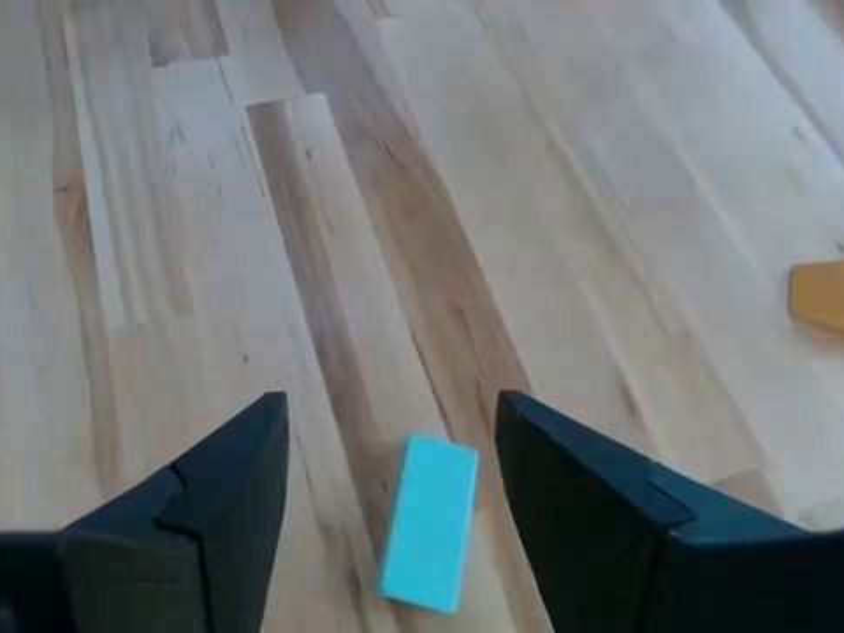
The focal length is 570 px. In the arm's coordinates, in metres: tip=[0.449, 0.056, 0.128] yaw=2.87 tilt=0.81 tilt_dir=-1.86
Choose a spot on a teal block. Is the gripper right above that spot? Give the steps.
Teal block: at (428, 524)
Spot straight below the gripper: (366, 509)
Error right in the picture ≈ 0.022 m
Error up in the picture ≈ -0.007 m
Picture right, in the arm's axes = (cos(yaw), sin(yaw)) = (cos(2.87), sin(2.87)) = (-0.963, 0.268)
Picture up, in the arm's axes = (-sin(yaw), cos(yaw)) = (-0.268, -0.963)
Move = error right * picture right + error up * picture up = 0.022 * (-0.963, 0.268) + (-0.007) * (-0.268, -0.963) = (-0.019, 0.013) m
New position = tip + move = (0.449, 0.056) + (-0.019, 0.013) = (0.430, 0.069) m
Distance to move = sqrt((-0.019)^2 + 0.013^2) = 0.023 m
Lined up (within 0.02 m)? 0.023 >= 0.02, so no
